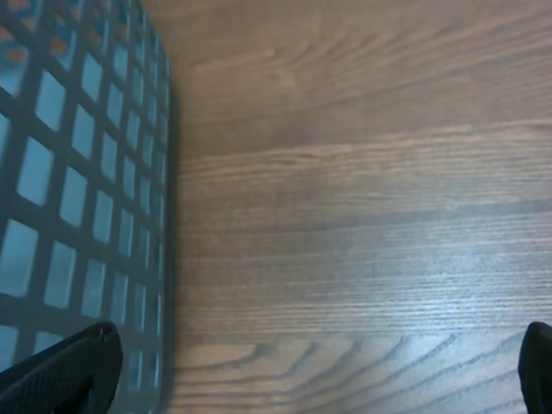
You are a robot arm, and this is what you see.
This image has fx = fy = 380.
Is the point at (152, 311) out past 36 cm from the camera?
no
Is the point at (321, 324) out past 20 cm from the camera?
yes
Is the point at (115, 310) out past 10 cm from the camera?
yes
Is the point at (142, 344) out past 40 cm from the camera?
no
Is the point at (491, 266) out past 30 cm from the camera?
no
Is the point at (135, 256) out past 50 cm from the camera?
no
